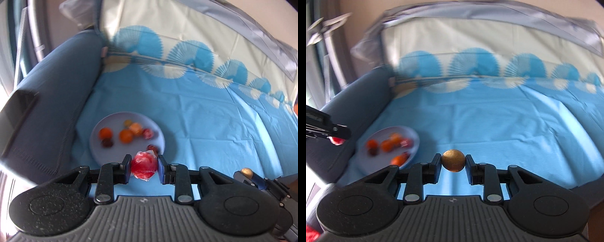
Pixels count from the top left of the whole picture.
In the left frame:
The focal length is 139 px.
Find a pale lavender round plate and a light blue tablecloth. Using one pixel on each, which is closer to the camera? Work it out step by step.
Pale lavender round plate: at (96, 137), depth ≈ 35.4 cm
Light blue tablecloth: at (205, 120), depth ≈ 48.9 cm
Depths: 35.4 < 48.9
Closer: pale lavender round plate
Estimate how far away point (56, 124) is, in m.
0.28
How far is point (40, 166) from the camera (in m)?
0.20
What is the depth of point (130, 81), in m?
0.57
